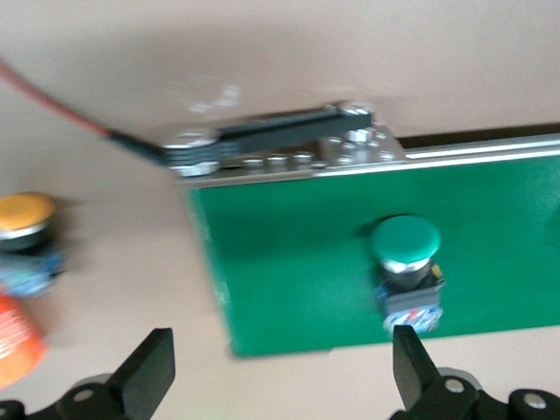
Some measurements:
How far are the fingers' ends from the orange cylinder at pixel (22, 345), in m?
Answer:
0.301 m
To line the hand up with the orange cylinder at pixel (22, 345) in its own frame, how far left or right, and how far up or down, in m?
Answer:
0.244 m to the left; 0.086 m down
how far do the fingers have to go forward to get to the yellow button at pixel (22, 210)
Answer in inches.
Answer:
4.3 in
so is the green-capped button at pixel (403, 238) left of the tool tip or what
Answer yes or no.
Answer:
no
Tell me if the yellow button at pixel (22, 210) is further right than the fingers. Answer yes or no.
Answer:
no
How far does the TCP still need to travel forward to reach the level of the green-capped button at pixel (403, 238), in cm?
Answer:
6.5 cm
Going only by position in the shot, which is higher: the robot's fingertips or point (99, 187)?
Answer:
point (99, 187)
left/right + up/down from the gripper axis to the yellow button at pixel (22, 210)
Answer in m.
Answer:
0.201 m to the left; 0.041 m up
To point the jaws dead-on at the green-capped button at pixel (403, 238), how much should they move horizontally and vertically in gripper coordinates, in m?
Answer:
0.068 m to the right; 0.030 m up
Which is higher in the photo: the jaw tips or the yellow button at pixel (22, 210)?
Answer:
the yellow button at pixel (22, 210)
